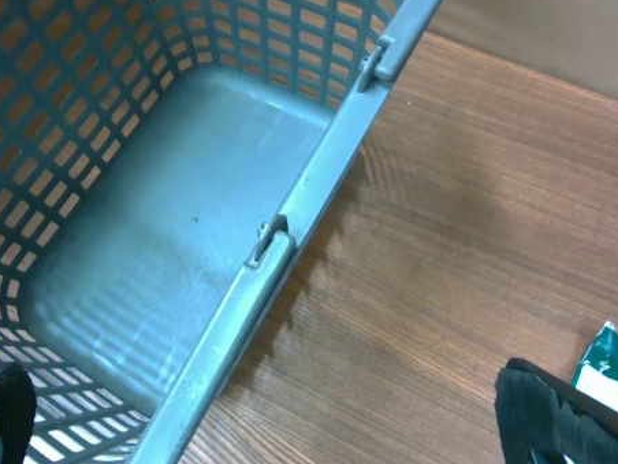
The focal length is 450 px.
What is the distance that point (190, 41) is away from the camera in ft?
1.55

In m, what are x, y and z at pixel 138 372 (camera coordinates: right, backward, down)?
(-0.161, -0.405, 0.133)

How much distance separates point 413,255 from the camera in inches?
18.80

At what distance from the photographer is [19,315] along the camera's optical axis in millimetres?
398

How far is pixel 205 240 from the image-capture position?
0.45 meters

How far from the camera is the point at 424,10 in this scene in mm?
220

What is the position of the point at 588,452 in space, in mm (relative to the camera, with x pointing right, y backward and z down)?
(45, -76, 36)

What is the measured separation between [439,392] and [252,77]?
14.93 inches

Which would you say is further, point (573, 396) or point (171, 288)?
point (171, 288)

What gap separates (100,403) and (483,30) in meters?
0.57

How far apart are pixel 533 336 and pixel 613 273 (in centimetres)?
10.7

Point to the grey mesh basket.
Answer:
(279,242)

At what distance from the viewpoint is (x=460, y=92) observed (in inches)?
21.72

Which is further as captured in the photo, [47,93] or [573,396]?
[47,93]

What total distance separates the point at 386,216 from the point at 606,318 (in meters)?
0.23

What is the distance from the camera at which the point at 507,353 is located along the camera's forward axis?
44.2 centimetres

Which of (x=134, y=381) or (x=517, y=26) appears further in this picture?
(x=517, y=26)

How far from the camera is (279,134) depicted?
0.49m
